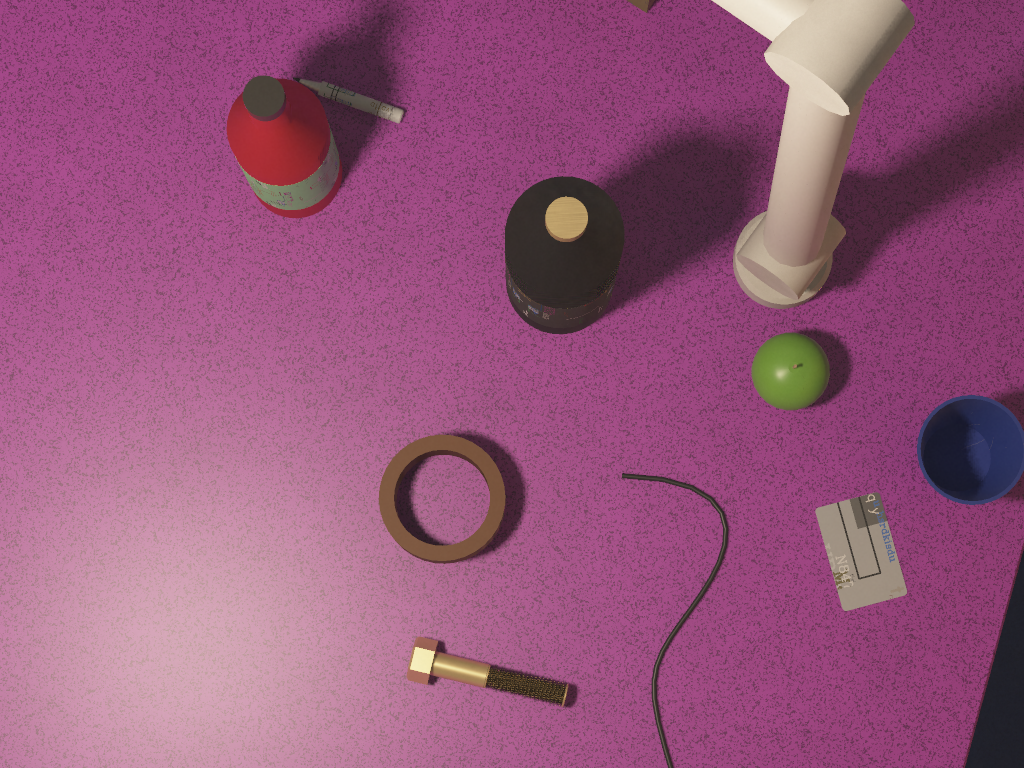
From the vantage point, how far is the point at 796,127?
70.19 inches

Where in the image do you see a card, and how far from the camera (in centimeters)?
[861, 551], 230.1 centimeters

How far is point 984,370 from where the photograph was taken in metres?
2.317

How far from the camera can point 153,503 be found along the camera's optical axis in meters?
2.307

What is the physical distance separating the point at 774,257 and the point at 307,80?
0.421 metres

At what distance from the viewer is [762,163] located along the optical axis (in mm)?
2336

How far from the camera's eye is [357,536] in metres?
2.304

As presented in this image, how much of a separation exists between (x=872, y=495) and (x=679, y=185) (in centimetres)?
29.7

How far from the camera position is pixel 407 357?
2319mm

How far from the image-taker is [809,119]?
1.742 meters

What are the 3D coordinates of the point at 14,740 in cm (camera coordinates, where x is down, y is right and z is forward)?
(28.5, -39.8, 228.6)

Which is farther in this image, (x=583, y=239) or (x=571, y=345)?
(x=571, y=345)

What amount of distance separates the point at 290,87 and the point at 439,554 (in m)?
0.391

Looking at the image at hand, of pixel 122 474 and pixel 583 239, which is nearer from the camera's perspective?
pixel 583 239

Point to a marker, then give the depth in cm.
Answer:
[354, 100], 233.0 cm

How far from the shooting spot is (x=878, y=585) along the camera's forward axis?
7.540 feet

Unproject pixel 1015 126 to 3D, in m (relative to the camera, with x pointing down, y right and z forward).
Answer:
(-0.211, 0.412, 2.339)

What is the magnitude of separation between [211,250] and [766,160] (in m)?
0.459
